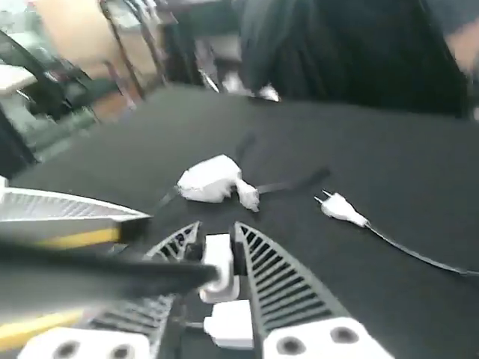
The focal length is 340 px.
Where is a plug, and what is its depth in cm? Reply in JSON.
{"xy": [334, 206], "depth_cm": 32.4}
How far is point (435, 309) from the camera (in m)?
0.24
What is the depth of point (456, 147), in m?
0.35
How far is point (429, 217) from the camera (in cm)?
29.8
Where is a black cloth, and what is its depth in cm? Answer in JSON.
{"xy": [406, 168], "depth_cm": 34.7}
